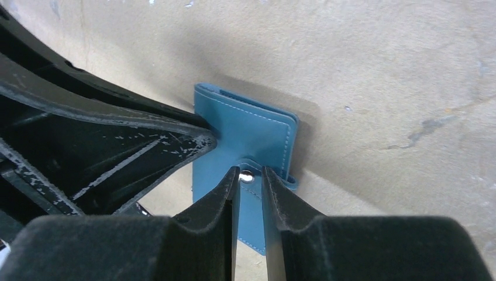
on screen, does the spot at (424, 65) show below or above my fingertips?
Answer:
Above.
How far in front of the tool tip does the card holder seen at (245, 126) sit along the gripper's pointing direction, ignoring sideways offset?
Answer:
2.1cm.
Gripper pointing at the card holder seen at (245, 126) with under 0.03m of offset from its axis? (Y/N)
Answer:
Y.
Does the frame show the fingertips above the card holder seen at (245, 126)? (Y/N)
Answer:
N.
